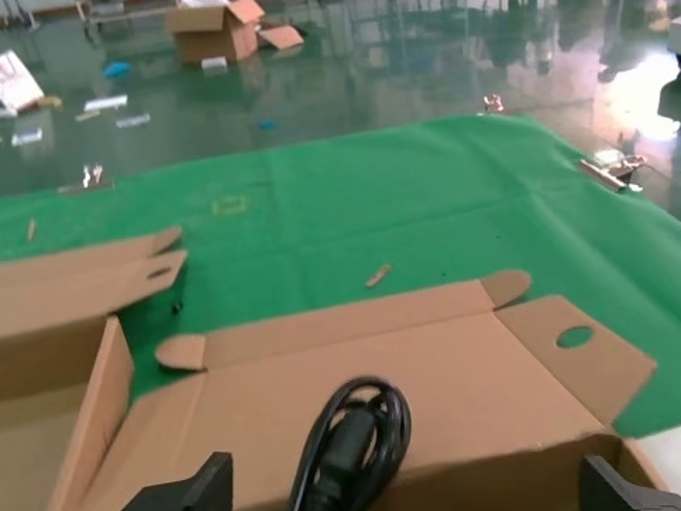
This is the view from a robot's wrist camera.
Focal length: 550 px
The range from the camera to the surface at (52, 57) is 515.0 cm.
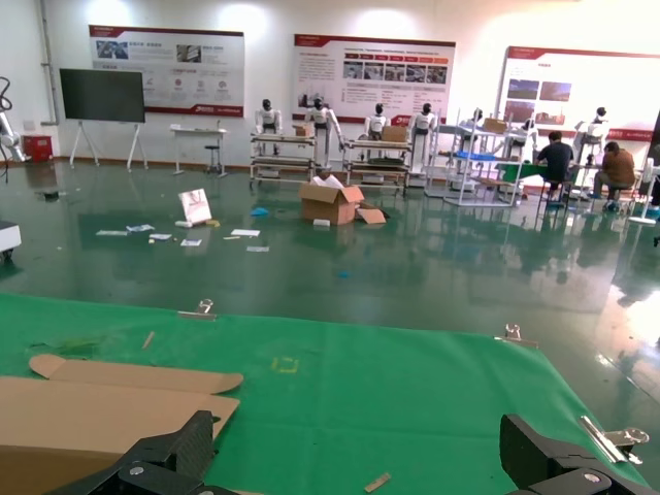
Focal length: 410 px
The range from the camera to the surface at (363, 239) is 419.8 cm.
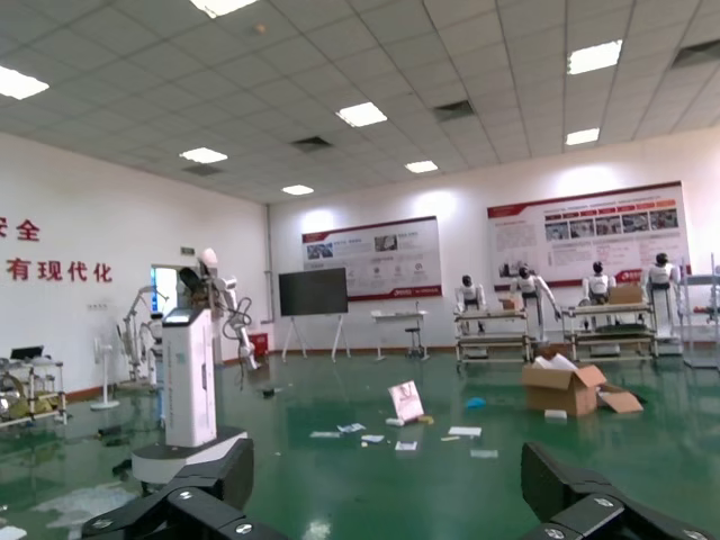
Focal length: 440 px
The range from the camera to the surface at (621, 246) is 709.5 cm.
